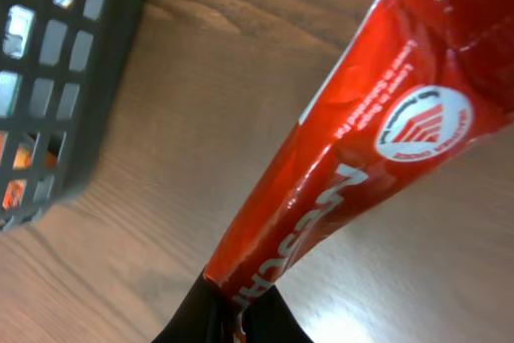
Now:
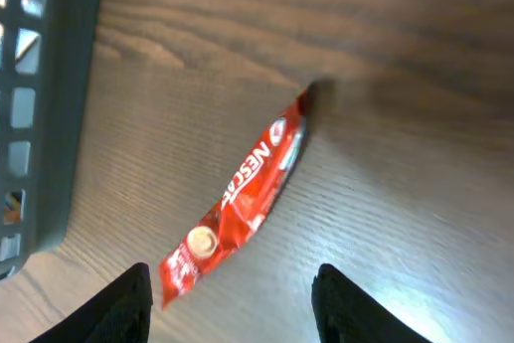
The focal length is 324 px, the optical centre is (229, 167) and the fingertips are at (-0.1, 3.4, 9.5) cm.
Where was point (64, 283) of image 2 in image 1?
[78, 236]
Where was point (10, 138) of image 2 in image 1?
[68, 79]
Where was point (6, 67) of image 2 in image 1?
[77, 8]
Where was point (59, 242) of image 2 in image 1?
[77, 195]
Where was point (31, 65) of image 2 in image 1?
[94, 11]
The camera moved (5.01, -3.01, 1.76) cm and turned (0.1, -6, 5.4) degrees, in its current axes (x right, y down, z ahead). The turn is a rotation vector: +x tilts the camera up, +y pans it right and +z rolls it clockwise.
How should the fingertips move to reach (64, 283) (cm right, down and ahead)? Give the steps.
Same point in image 1: (78, 236)
Lens distortion: small
Corrected for the turn = (78, 236) rotated by (-0.1, 6, -5.4) degrees = (124, 246)
Shift in x = 124 − 64 = 60 px
Pixels from centre = 124 − 229 = -105 px
Depth = (focal length × move right − pixels from centre × move ahead) ÷ shift = (324 × 5.01 − (-105) × 1.76) ÷ 60 = (1623.24 − (-184.8)) ÷ 60 = 1808.04 ÷ 60 = 30.1 cm
Right of the camera ≈ -15.6 cm
Down from the camera ≈ 10.9 cm
From the fingertips = (right, down, depth) − fingertips = (-15.6, 10.9, 30.1) − (-0.1, 3.4, 9.5) = (-15.5, 7.5, 20.6) cm
If I closed now, would that point be between the fingertips? no
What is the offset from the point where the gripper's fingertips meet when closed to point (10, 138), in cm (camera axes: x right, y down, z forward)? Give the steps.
Same point in image 1: (68, 79)
Lens distortion: small
Corrected for the turn = (68, 79) rotated by (-0.1, 6, -5.4) degrees = (101, 97)
Shift in x = 101 − 10 = 91 px
Pixels from centre = 101 − 229 = -128 px
Depth = (focal length × move right − pixels from centre × move ahead) ÷ shift = (324 × 5.01 − (-128) × 1.76) ÷ 91 = (1623.24 − (-225.28)) ÷ 91 = 1848.52 ÷ 91 = 20.3 cm
Right of the camera = (x − centre x) × depth ÷ focal length = (10 − 229) × 20.3 ÷ 324 = -13.7 cm
Down from the camera = (y − centre y) × depth ÷ focal length = (138 − 167) × 20.3 ÷ 324 = -1.8 cm
From the fingertips = (right, down, depth) − fingertips = (-13.7, -1.8, 20.3) − (-0.1, 3.4, 9.5) = (-13.6, -5.2, 10.8) cm
If I closed now, would that point be between the fingertips? no
